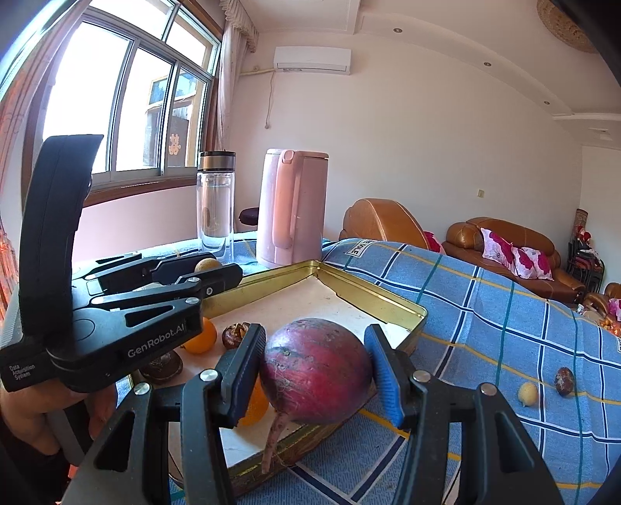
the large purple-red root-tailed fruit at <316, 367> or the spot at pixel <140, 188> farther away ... the spot at pixel <140, 188>
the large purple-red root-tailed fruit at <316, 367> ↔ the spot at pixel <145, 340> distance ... 2.8 inches
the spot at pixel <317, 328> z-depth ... 3.9 inches
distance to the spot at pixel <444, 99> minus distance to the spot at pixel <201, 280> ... 68.5 inches
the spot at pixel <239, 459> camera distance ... 4.7 inches
